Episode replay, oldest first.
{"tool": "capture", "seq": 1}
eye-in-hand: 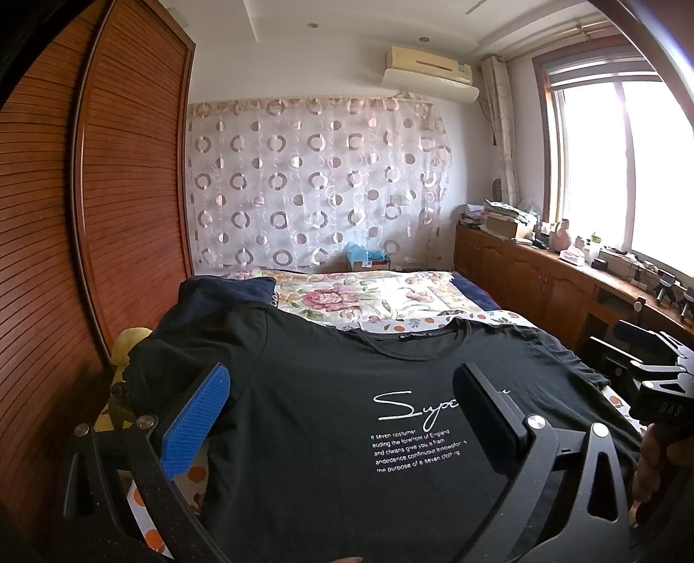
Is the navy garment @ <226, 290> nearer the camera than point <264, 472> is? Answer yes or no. No
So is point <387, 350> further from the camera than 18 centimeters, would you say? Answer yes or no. Yes
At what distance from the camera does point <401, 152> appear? ~192 centimeters
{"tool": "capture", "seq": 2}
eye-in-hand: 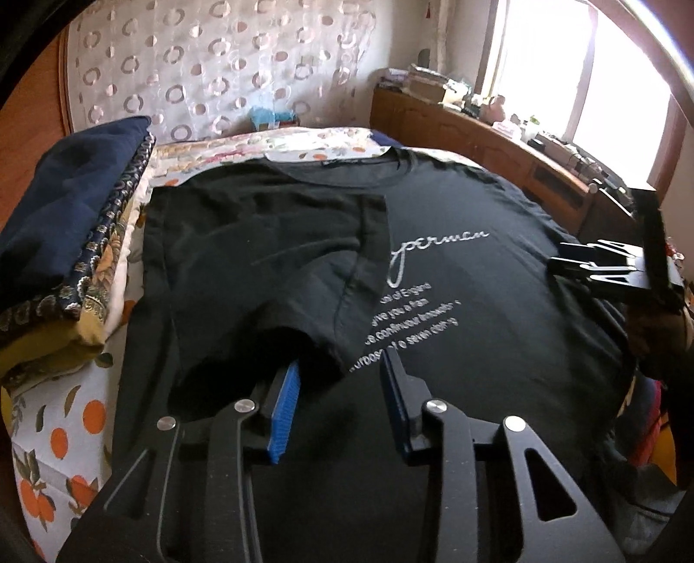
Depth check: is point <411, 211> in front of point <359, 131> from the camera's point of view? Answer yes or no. Yes
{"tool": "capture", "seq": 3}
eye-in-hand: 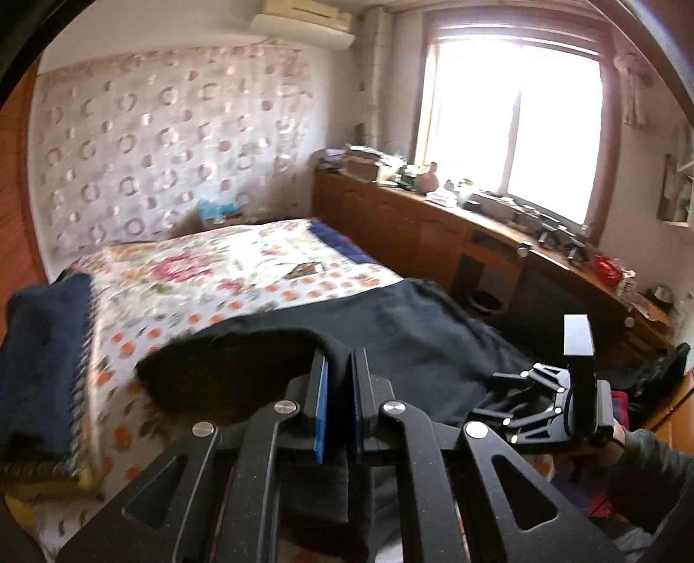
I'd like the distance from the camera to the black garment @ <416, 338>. ~35 centimeters
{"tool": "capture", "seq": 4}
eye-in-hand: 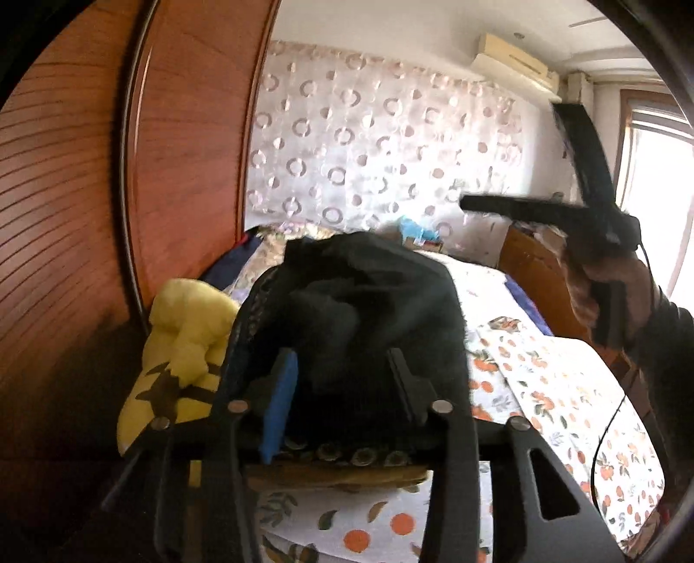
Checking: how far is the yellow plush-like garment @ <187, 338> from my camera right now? ~34 centimeters
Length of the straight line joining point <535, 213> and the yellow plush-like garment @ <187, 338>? ~45 centimeters
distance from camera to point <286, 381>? ~9 centimeters
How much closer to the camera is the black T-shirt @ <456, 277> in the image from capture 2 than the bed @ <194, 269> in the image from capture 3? 77 centimeters
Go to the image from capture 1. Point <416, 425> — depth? ~25 centimeters
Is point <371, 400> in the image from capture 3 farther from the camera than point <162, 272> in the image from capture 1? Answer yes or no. No
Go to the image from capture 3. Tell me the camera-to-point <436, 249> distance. ~143 centimeters
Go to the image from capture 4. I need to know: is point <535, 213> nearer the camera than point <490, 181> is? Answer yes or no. Yes
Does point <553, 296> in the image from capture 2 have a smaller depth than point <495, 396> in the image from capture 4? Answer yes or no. Yes
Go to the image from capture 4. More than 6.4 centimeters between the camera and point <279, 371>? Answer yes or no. Yes
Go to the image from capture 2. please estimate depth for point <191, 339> ~12 centimeters
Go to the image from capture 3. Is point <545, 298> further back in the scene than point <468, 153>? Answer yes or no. No
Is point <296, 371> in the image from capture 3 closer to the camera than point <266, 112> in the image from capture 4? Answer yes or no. Yes
